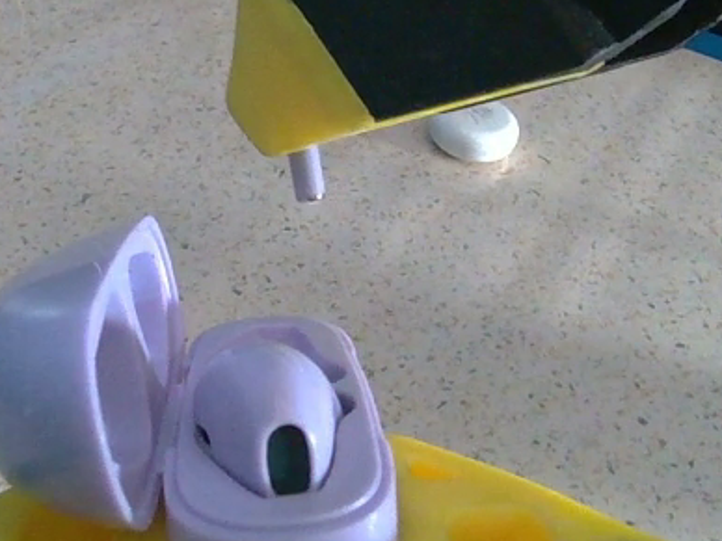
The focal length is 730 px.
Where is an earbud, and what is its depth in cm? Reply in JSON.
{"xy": [267, 404], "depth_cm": 5.9}
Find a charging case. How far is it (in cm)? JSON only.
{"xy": [80, 367], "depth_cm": 5.6}
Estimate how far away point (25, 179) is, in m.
0.371
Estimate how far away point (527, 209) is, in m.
0.381
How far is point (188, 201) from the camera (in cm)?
36.7
